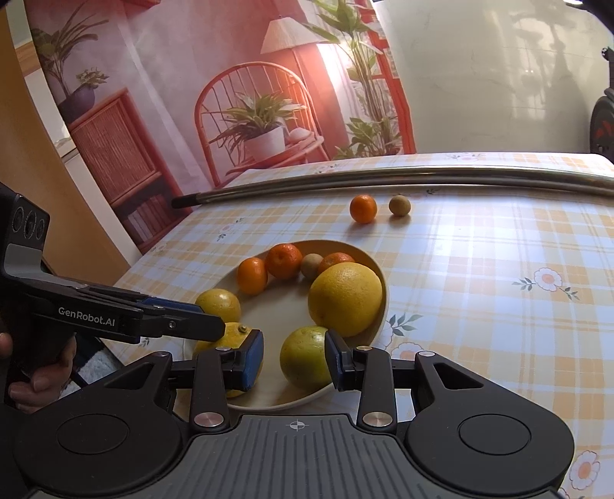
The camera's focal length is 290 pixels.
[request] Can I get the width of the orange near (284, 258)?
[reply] approx. 3.8 cm
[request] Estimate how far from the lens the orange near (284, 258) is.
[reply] approx. 29.7 cm
